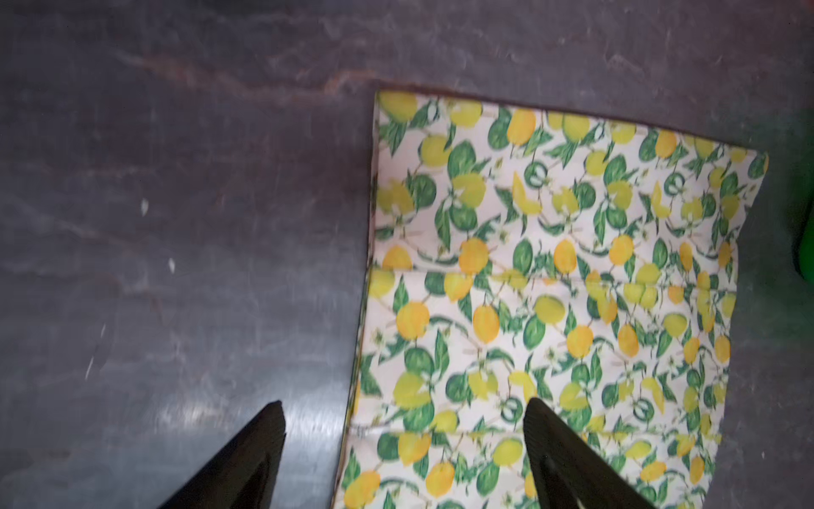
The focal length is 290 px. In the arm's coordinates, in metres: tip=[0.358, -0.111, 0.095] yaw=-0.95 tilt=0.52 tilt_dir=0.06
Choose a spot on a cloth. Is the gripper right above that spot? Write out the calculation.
Cloth: pixel (555, 228)
Where the gripper would land: (362, 339)
Gap right in the image ~ 0.146 m
Gap up in the image ~ 0.064 m
Image right, in the arm's axes = (cos(yaw), sin(yaw)) = (cos(-0.95), sin(-0.95)) = (0.582, -0.813)
Image up, in the arm's axes = (-sin(yaw), cos(yaw)) = (0.813, 0.582)
Move = gap right * image right + gap up * image up = 0.146 * (0.582, -0.813) + 0.064 * (0.813, 0.582) = (0.137, -0.081) m
Goal = tip + move = (0.358, -0.111) + (0.137, -0.081) = (0.495, -0.192) m
Distance to move = sqrt(0.137**2 + (-0.081)**2) = 0.159 m
Lined up (within 0.02 m)? 0.159 >= 0.02, so no
